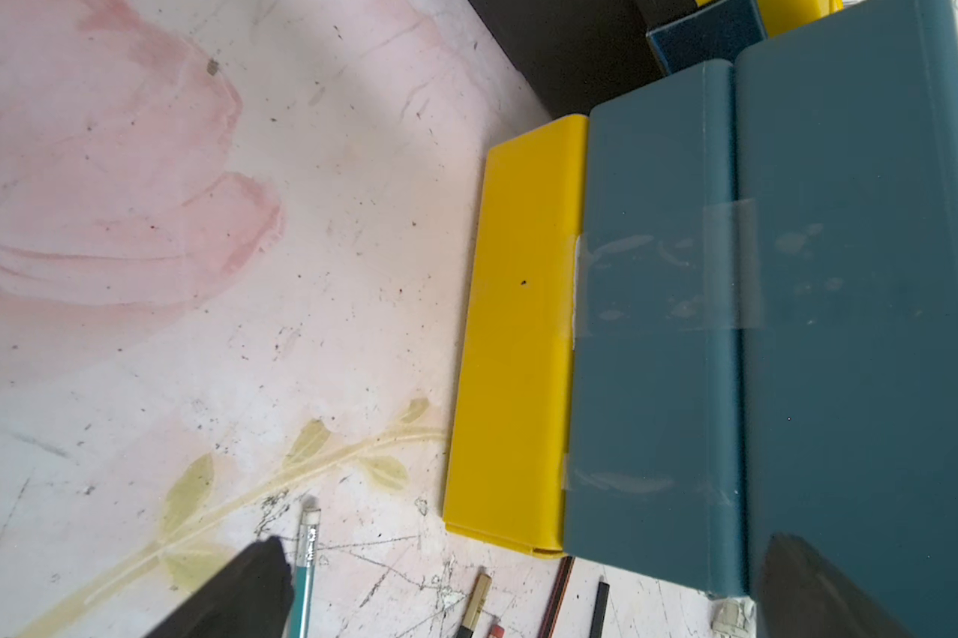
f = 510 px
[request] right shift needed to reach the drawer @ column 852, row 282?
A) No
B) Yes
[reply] B
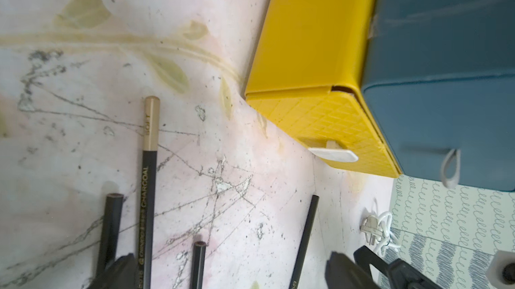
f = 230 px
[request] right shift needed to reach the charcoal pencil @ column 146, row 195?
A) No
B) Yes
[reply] A
